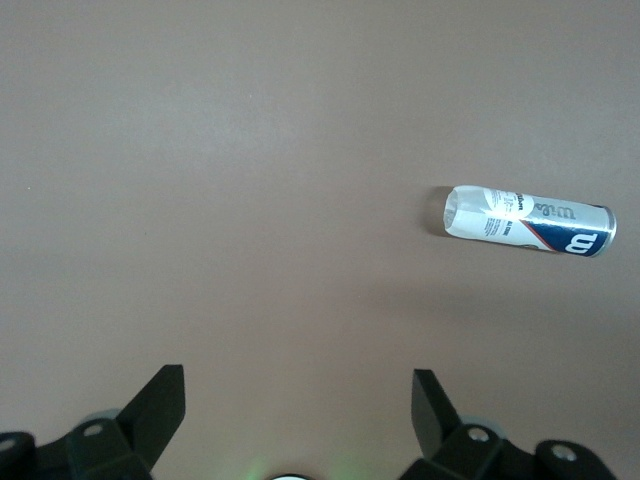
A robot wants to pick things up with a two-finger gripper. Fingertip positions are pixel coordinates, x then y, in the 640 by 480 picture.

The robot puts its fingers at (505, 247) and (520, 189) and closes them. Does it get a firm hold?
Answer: Yes

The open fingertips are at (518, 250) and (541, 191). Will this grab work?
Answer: Yes

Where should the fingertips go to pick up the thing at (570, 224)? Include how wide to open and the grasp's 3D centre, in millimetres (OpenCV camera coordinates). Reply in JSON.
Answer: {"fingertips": [[518, 251], [533, 189]], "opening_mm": 90, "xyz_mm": [290, -34, 551]}

